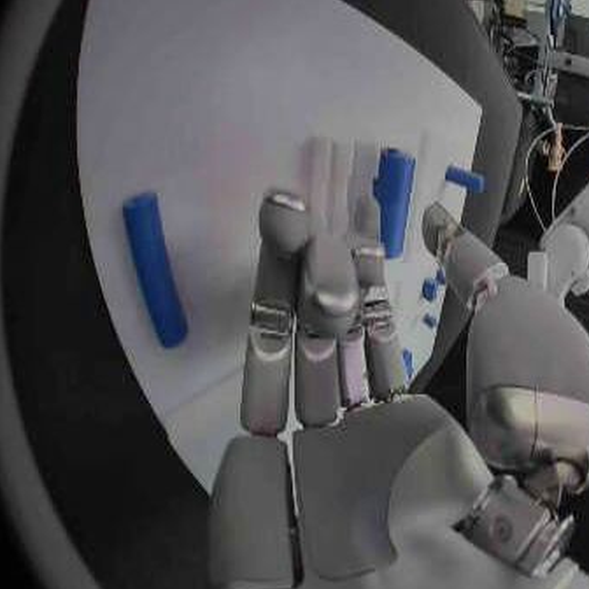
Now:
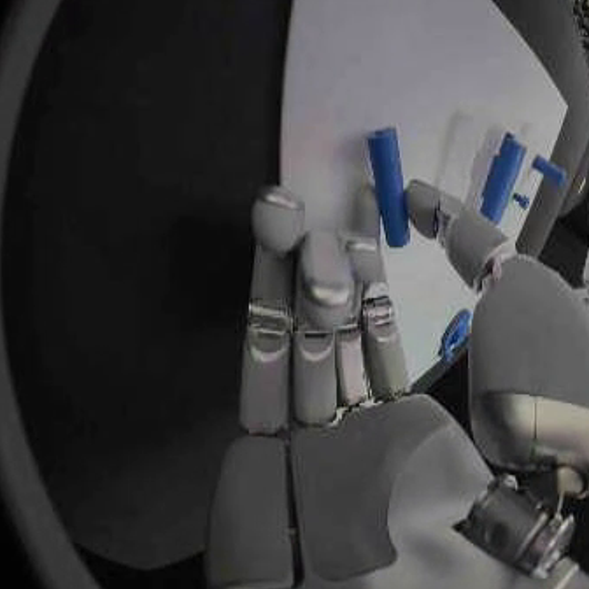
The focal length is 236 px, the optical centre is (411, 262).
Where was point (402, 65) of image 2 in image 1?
[222, 102]
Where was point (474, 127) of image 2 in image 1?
[347, 150]
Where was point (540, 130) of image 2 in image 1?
[454, 141]
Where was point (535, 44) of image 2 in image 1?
[423, 43]
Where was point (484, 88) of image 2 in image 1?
[353, 102]
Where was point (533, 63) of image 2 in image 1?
[424, 64]
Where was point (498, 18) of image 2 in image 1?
[360, 17]
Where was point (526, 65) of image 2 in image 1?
[413, 67]
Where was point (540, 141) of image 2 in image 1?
[456, 151]
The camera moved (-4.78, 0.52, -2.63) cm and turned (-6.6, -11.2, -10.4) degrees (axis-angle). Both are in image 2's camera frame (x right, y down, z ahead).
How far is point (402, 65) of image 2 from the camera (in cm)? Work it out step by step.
In image 1: (222, 102)
Lens distortion: too large to triangulate
Estimated depth: about 10.2 cm
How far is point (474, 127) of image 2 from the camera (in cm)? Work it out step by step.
In image 1: (347, 150)
Lens distortion: too large to triangulate
Estimated depth: about 16.1 cm
